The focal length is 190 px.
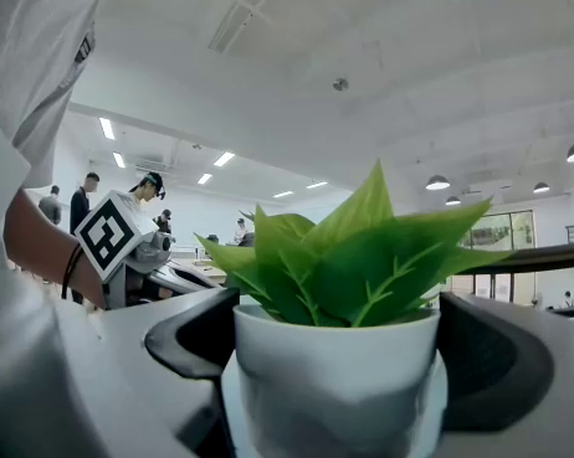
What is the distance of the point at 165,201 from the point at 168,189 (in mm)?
437

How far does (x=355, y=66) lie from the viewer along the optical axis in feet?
6.674

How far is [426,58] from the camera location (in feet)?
4.951

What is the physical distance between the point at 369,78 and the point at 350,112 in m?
0.921

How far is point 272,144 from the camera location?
259.4 cm

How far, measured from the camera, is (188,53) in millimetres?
1695

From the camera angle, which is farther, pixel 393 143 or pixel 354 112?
pixel 393 143

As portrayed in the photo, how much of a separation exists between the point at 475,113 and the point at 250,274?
4689 mm

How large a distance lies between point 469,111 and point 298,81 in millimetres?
3369

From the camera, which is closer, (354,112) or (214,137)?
(214,137)

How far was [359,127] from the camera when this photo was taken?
3.606m

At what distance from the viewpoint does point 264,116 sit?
7.997 feet

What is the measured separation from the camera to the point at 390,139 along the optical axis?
12.129 feet

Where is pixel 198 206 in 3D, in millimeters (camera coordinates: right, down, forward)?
(-3393, -774, 7105)

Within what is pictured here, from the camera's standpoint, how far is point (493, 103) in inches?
63.08

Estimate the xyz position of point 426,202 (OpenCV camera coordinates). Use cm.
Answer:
(509.7, -86.0, 560.1)

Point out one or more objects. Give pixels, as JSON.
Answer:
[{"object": "small potted plant", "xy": [338, 380]}]

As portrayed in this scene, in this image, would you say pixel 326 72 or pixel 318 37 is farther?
pixel 326 72
